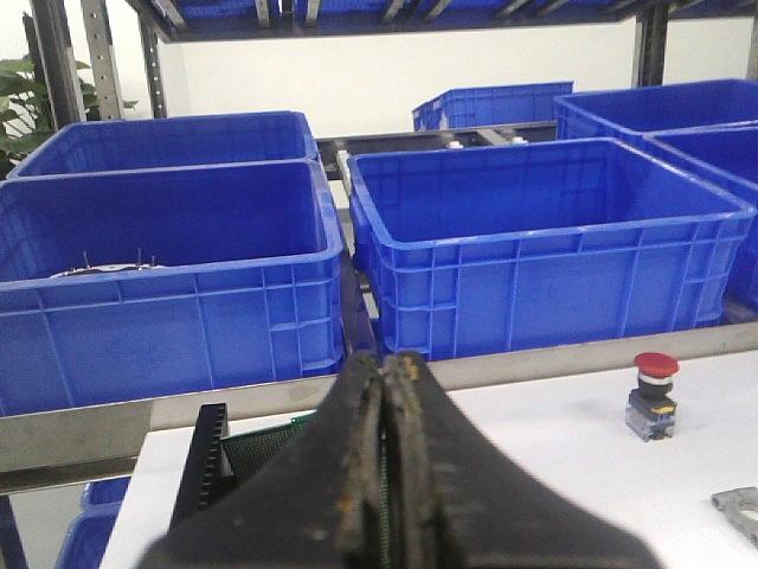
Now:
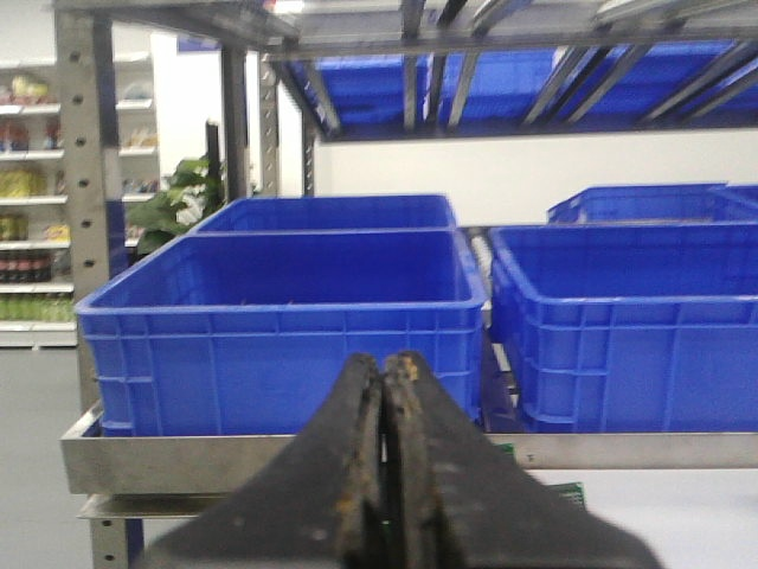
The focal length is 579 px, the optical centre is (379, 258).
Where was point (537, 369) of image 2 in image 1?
[394, 307]
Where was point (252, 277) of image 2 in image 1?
[93, 222]
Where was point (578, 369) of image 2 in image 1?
[431, 305]
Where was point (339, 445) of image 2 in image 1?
on the gripper
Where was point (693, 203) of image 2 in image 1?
[542, 104]
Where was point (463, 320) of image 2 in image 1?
[320, 271]
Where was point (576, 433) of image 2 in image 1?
[431, 361]
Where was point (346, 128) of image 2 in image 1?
[192, 25]
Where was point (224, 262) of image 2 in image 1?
[56, 207]
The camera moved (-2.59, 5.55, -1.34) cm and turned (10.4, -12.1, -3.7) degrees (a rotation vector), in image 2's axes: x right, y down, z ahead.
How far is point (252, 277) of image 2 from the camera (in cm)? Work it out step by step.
Match in image 1: (93, 222)
Lens distortion: small
Without the rotation = (93, 222) rotated by (-10.4, 12.1, 3.7) degrees = (232, 313)
Disparity in y = 313 - 277 = 36 px
Pixels from centre = 313 - 258 = 55 px
Depth = (focal length × move down - pixels from centre × move ahead) / disparity = (579 × 5.55 - 55 × (-1.34)) / 36 = (3213.45 - (-73.7)) / 36 = 3287.15 / 36 = 91.3 cm
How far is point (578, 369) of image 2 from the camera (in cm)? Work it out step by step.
Match in image 1: (431, 305)
Lens distortion: small
Without the rotation = (431, 305) rotated by (-10.4, 12.1, 3.7) degrees = (556, 426)
Disparity in y = 426 - 369 = 57 px
Pixels from centre = 426 - 258 = 168 px
Depth = (focal length × move down - pixels from centre × move ahead) / disparity = (579 × 5.55 - 168 × (-1.34)) / 57 = (3213.45 - (-225.12)) / 57 = 3438.57 / 57 = 60.3 cm
